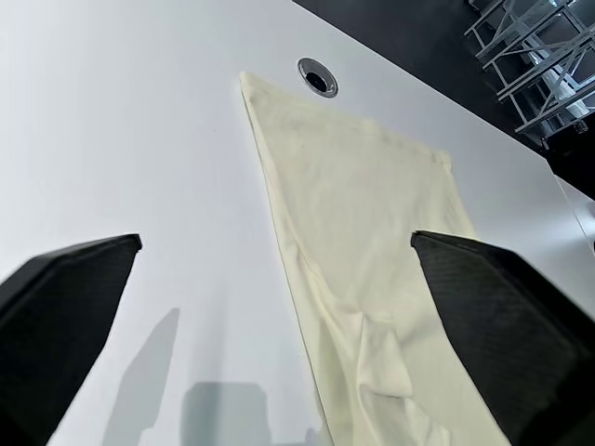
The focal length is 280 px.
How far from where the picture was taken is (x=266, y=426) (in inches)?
6.27

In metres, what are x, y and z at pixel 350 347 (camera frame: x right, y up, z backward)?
(0.038, -0.081, -0.204)

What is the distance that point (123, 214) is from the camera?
0.556 ft

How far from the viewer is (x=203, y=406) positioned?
148 millimetres

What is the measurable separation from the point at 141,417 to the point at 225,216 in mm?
123

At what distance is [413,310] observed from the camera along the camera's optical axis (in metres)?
0.25

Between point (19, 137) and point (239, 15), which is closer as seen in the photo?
point (19, 137)

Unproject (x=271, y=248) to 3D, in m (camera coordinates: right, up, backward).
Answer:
(-0.019, -0.010, -0.209)

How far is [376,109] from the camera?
0.37 metres

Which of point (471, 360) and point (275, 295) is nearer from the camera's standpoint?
point (471, 360)

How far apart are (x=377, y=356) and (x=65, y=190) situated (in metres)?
0.23

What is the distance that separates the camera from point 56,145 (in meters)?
0.17

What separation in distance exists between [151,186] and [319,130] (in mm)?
180

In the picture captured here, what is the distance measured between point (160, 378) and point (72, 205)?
0.11 m

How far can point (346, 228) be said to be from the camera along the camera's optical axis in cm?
25.5

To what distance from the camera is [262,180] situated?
0.23 m

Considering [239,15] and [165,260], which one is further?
[239,15]

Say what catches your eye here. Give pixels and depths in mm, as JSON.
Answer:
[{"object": "shirt", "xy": [371, 242], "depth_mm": 264}]
